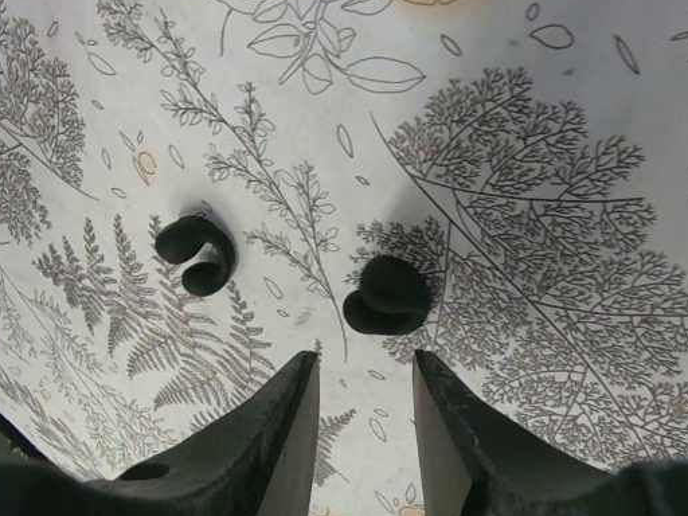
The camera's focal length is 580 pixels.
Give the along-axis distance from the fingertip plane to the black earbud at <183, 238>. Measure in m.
0.05 metres from the fingertips.
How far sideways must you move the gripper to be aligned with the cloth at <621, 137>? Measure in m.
Something like 0.05 metres to the right.
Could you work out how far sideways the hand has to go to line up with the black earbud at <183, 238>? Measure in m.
Roughly 0.06 metres to the left for the black earbud at <183, 238>.
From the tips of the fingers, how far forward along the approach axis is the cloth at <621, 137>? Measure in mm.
The cloth at <621, 137>: 22 millimetres.
